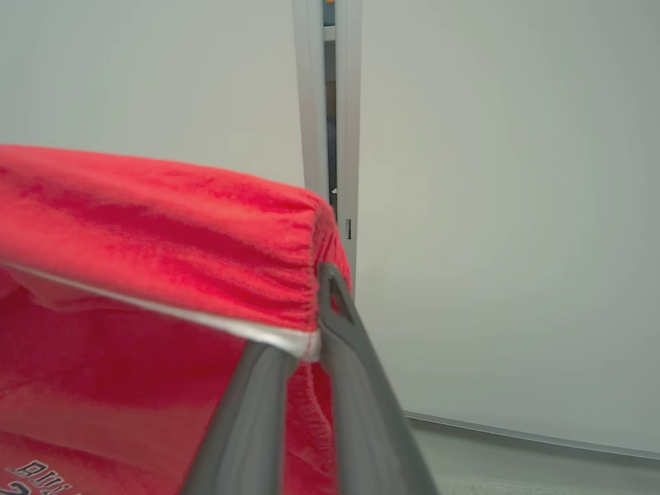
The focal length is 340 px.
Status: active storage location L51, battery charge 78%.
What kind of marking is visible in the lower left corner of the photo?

Partly visible dark lettering with a light outline is printed on the fabric there.

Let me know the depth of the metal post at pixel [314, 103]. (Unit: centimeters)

46.4

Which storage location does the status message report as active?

Location L51

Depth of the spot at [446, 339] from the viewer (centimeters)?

61.9

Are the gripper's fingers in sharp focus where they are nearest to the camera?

No, the nearest parts of the gripper's fingers appear blurred.

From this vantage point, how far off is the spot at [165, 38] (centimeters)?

43.6

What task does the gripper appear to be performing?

Holding up a piece of red fabric

